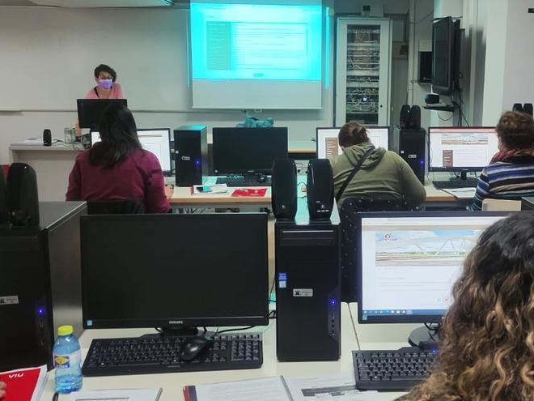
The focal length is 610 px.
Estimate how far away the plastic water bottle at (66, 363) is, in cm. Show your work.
Opposite edges: (65, 325), (68, 393)
Actual size ≈ 17.2 cm
Apparent size = √((68 − 65)² + (393 − 325)²) = 68 px
Depth = focal length × actual size / apparent size = 610 × 17.2 / 68 = 154.3 cm
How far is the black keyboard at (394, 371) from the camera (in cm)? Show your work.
Opposite edges: (353, 369), (431, 369)
Actual size ≈ 20.1 cm
Apparent size = 431 − 353 = 78 px
Depth = focal length × actual size / apparent size = 610 × 20.1 / 78 = 157.2 cm
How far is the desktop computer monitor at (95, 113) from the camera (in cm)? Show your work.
Opposite edges: (76, 106), (127, 106)
Actual size ≈ 40.8 cm
Apparent size = 127 − 76 = 51 px
Depth = focal length × actual size / apparent size = 610 × 40.8 / 51 = 488.0 cm
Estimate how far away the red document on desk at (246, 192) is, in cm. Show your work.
Opposite edges: (232, 192), (266, 192)
Actual size ≈ 23.5 cm
Apparent size = 266 − 232 = 34 px
Depth = focal length × actual size / apparent size = 610 × 23.5 / 34 = 421.6 cm
